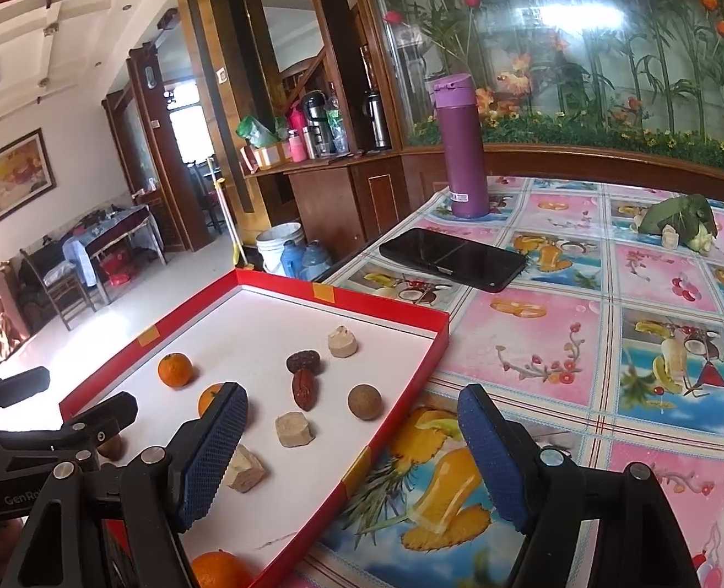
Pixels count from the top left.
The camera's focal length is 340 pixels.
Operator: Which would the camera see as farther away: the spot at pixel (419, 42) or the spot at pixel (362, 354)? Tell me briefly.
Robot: Looks like the spot at pixel (419, 42).
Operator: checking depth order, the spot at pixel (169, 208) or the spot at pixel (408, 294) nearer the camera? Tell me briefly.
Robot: Should be the spot at pixel (408, 294).
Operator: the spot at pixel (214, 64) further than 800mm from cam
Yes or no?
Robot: Yes.
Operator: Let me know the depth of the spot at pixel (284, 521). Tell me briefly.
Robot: 155mm, roughly.
